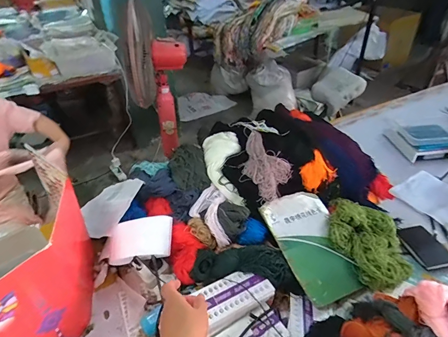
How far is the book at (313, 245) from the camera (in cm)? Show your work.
Endpoints: (283, 196), (340, 299)
Real span: about 32.3 cm
Apparent span = sqrt((340 - 283)^2 + (299 - 196)^2) = 118 px
Focal length: about 310 px
Distance = focal length * real span / apparent span = 310 * 32.3 / 118 = 84.9 cm
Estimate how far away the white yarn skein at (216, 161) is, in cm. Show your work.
Endpoints: (227, 131), (232, 203)
Real span: about 23.3 cm
Apparent span = sqrt((232 - 227)^2 + (203 - 131)^2) = 72 px
Distance = focal length * real span / apparent span = 310 * 23.3 / 72 = 100.3 cm
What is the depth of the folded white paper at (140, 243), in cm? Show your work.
Endpoints: (102, 250), (171, 237)
Real span: about 19.2 cm
Apparent span = sqrt((171 - 102)^2 + (250 - 237)^2) = 70 px
Distance = focal length * real span / apparent span = 310 * 19.2 / 70 = 85.0 cm
